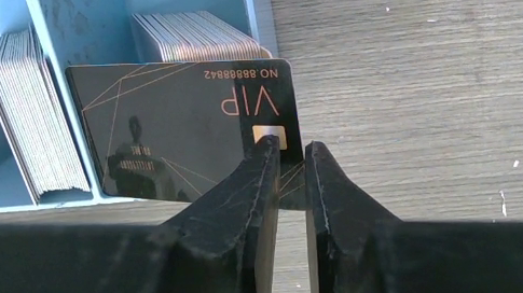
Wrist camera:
How much lateral travel brings the tool tip in line with the black credit card at (178, 116)? Answer: The lateral shift required before the jaws line up with the black credit card at (178, 116) is 1.5 in to the left.
Ignoring left-right and up-down, how far ahead of the fingers along the gripper's pointing direction is the black credit card at (178, 116)? Answer: The axial distance from the jaws to the black credit card at (178, 116) is 0.4 in.
